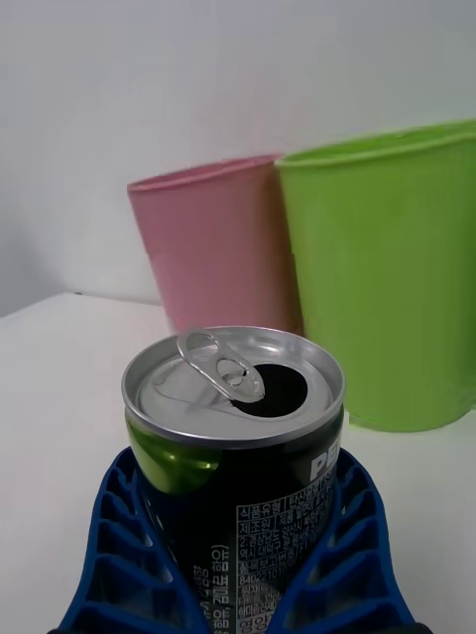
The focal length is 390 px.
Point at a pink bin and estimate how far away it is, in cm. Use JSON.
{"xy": [227, 243], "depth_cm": 33.6}
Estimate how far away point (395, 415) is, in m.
0.31
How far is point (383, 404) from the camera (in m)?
0.31
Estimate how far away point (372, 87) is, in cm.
34.9
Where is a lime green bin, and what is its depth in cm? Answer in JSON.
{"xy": [386, 254], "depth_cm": 25.2}
